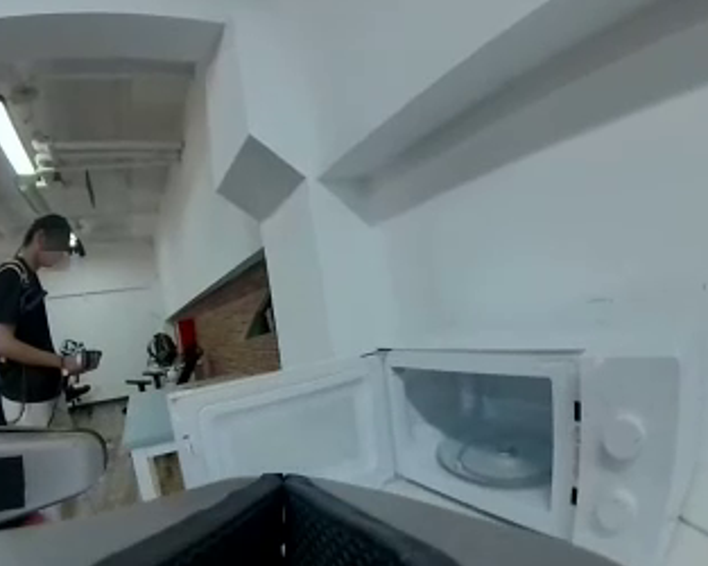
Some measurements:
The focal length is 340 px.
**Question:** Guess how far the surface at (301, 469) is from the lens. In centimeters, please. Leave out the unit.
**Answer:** 48.7

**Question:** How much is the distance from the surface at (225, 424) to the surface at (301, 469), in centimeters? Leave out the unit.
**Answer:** 15.1

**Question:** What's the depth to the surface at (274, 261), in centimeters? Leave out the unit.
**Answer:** 119.6

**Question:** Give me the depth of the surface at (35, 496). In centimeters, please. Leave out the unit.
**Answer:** 7.4

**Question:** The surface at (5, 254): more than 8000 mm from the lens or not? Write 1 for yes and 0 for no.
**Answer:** 0

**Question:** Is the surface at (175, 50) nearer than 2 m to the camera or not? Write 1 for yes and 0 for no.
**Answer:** 1

